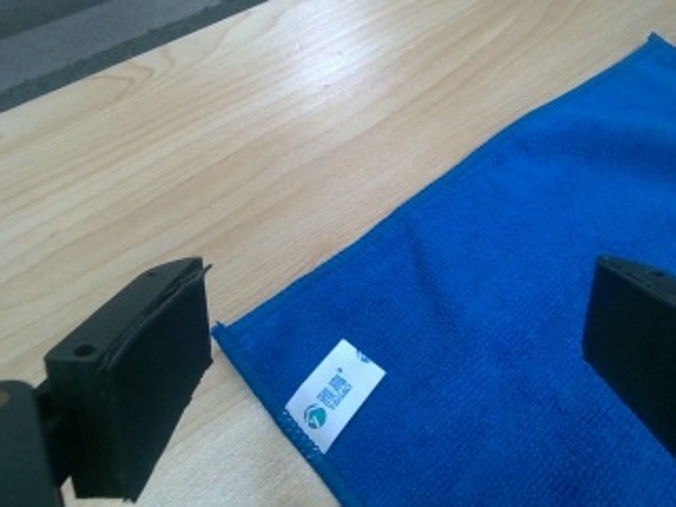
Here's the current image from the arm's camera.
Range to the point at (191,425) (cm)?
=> 16.0
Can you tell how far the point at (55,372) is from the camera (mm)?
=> 63
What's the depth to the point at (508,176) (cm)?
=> 21.5
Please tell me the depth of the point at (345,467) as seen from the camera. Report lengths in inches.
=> 6.0
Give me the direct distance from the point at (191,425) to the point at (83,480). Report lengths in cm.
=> 9.7
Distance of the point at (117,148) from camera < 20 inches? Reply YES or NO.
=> YES
